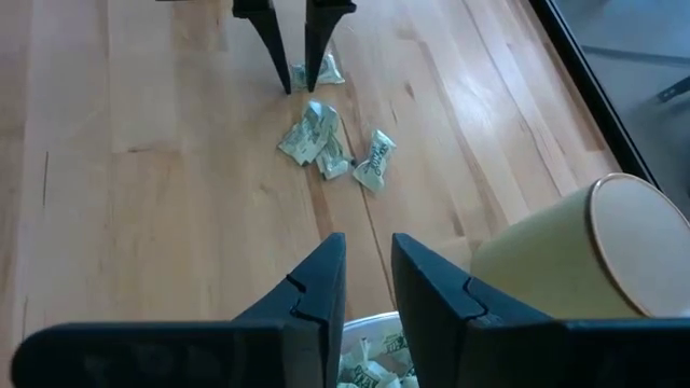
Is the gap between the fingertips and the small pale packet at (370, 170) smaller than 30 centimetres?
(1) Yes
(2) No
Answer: (1) Yes
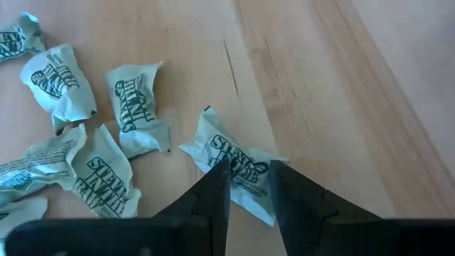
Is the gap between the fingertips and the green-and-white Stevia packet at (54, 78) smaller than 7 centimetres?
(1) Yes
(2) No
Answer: (2) No
